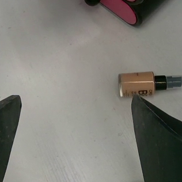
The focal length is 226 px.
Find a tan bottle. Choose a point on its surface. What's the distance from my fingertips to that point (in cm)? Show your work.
Where the fingertips would meet: at (75, 101), depth ≈ 14.9 cm
Tan bottle: at (137, 84), depth ≈ 32.8 cm
Ahead = object depth − fingertip depth = 32.8 − 14.9 = 17.9 cm
Right of the fingertips ≈ 8.2 cm
Down from the fingertips ≈ -0.4 cm
Straight-line distance = √(ahead² + right² + down²) = √(17.9² + 8.2² + (-0.4)²) = 19.7 cm
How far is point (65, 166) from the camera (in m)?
0.339
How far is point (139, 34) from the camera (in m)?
0.392
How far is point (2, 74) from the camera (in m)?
0.419
